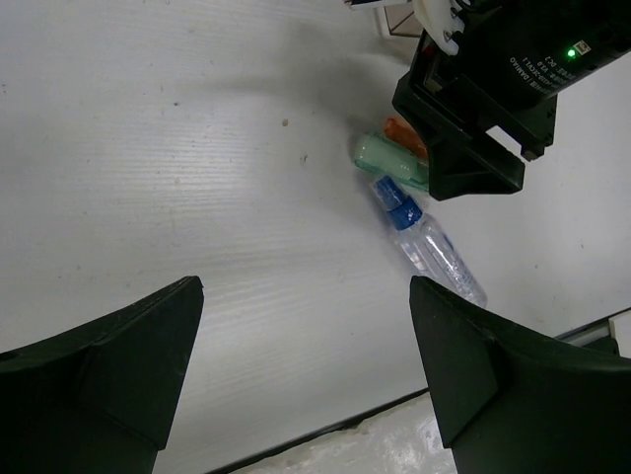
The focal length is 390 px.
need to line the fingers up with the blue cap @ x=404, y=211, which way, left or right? My answer: right.
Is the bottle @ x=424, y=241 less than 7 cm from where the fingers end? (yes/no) no
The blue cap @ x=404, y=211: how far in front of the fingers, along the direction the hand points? Around 4.3 in forward.
